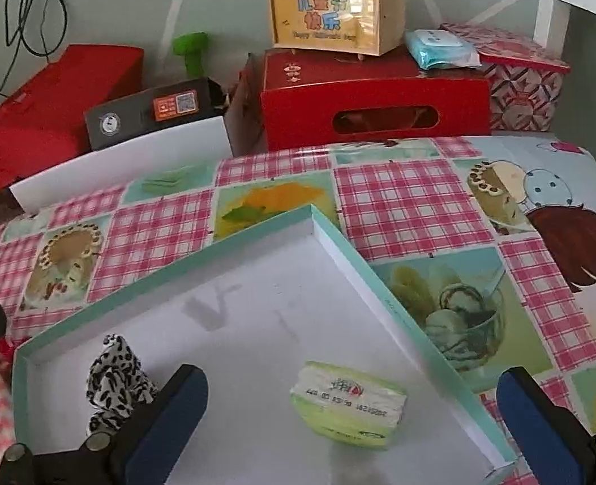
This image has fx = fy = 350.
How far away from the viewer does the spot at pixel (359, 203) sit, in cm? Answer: Depth: 31.4 cm.
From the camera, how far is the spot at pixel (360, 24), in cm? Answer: 44.3 cm or so.
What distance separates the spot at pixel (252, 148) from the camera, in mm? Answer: Around 505 mm.
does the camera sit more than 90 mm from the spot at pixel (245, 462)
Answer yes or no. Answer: yes
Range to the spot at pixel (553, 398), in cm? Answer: I'd say 16.3 cm.
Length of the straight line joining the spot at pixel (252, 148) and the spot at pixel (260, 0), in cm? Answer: Estimated: 32.8 cm.
